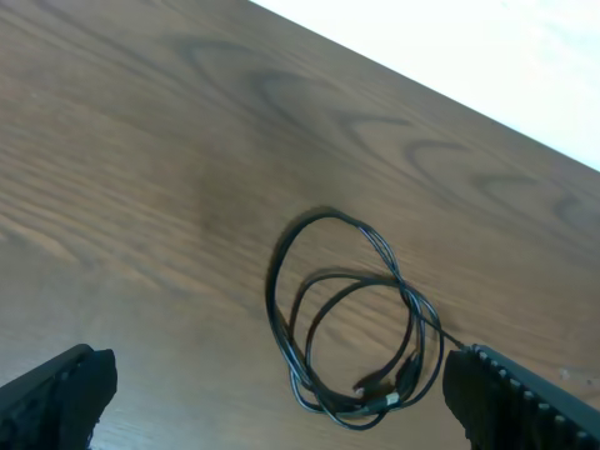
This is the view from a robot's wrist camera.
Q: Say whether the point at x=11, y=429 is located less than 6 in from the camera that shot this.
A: Yes
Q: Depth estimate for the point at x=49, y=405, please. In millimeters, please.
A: 74 mm
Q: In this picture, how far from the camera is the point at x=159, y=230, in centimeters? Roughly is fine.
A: 38 cm
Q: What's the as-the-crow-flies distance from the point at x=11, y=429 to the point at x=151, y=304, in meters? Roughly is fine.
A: 0.31 m
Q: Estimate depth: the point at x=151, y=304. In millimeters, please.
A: 362 mm
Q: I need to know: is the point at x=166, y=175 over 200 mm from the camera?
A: Yes
